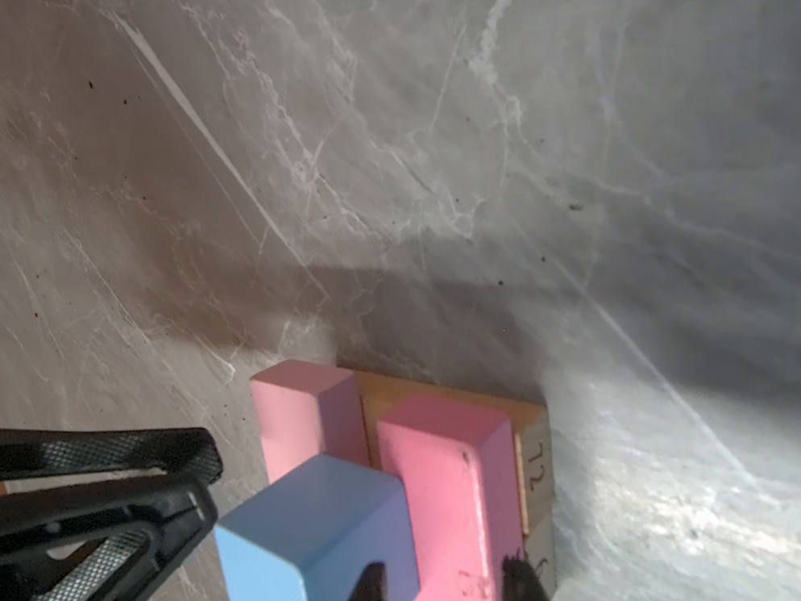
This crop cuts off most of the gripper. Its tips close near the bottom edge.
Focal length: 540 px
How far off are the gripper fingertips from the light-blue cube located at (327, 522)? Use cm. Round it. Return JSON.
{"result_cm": 3}
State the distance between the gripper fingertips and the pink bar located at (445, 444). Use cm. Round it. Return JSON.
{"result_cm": 3}
